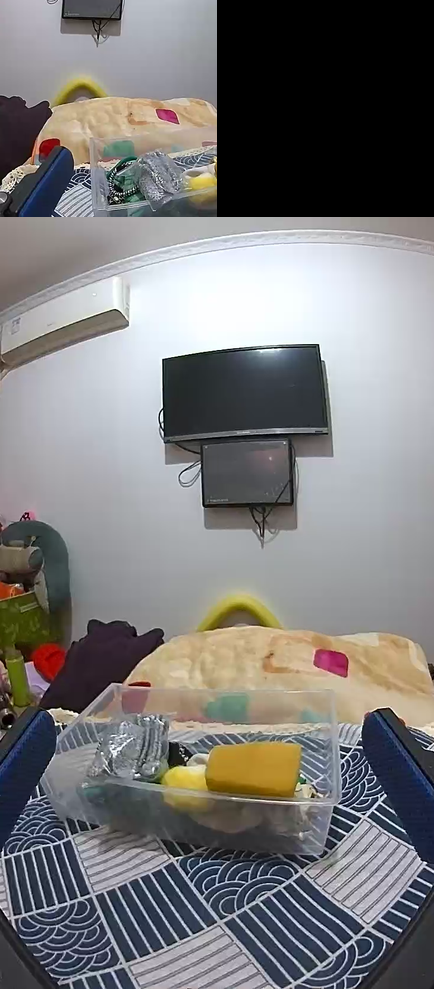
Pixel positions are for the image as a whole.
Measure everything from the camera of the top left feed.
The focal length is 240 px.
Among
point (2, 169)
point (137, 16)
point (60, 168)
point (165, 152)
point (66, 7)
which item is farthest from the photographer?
point (137, 16)

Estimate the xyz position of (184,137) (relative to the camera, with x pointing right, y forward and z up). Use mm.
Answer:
(133, 402, -53)

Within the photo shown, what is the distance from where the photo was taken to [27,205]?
0.268 feet

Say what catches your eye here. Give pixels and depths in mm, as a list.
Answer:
- beige blanket [133,121]: 829 mm
- yellow fluffy ball [200,184]: 264 mm

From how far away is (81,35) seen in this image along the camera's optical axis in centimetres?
155.0

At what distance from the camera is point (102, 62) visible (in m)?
1.621

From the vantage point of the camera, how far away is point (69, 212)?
32.9 centimetres

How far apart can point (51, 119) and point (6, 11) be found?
1069 mm

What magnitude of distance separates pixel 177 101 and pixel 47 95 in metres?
0.999

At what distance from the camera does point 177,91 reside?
5.676ft

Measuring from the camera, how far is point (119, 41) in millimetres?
1582

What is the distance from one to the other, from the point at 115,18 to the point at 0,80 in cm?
93.6

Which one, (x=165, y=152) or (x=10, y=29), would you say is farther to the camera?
(x=10, y=29)

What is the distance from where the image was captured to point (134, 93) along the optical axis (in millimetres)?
1711

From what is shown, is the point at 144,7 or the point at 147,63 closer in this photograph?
the point at 144,7

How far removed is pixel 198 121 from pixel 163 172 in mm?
677

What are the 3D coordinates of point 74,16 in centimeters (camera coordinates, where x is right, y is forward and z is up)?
(-24.0, 143.6, 57.9)

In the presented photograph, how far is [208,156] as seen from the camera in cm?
42.8
